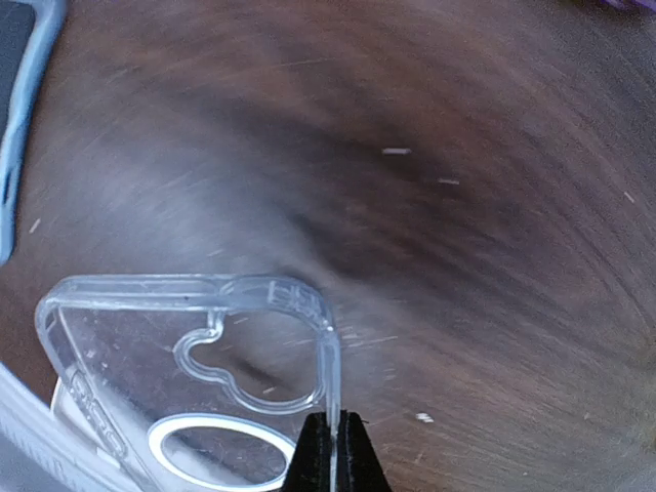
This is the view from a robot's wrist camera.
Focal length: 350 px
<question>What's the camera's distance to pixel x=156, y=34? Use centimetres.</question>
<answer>11 centimetres.</answer>
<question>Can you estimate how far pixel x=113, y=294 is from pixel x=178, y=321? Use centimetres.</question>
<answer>4 centimetres.</answer>
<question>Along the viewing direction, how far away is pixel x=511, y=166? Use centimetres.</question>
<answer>11 centimetres.</answer>
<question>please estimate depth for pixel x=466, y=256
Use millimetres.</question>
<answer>126 millimetres.</answer>
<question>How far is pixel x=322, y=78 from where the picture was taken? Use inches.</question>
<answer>4 inches.</answer>
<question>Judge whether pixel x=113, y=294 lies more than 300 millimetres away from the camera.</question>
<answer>No.</answer>
